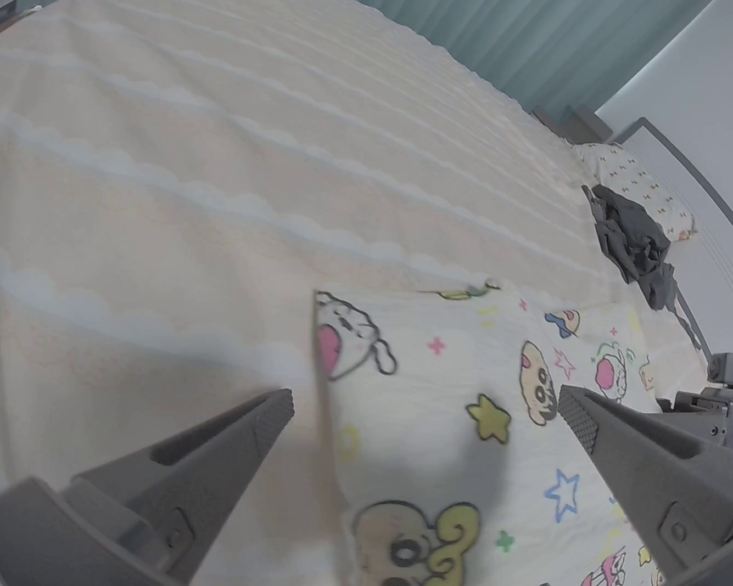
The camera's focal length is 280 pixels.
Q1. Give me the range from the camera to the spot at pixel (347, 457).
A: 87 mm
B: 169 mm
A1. A

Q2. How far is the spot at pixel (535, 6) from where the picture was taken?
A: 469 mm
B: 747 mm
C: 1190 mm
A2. B

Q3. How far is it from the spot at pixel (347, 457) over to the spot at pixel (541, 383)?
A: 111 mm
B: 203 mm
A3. A

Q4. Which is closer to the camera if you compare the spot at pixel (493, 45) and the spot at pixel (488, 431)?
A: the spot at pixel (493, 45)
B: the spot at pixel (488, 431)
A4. B

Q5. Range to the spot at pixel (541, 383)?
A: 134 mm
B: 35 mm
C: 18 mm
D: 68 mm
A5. A

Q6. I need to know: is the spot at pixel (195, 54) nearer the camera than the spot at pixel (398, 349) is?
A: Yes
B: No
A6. B

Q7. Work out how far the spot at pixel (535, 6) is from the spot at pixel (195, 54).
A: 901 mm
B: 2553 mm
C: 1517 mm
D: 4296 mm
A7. C

